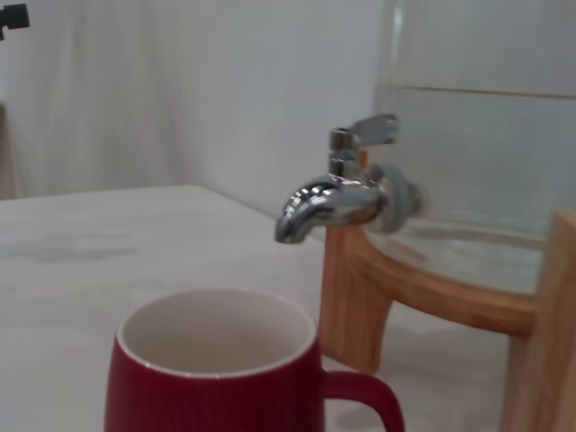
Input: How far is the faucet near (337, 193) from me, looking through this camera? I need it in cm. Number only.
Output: 24.6
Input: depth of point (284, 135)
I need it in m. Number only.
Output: 0.631
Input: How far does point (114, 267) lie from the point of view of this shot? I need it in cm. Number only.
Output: 50.0
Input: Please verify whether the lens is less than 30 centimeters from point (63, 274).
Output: Nope
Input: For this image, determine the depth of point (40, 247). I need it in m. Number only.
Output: 0.543
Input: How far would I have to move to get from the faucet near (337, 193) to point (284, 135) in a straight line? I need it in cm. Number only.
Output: 39.6
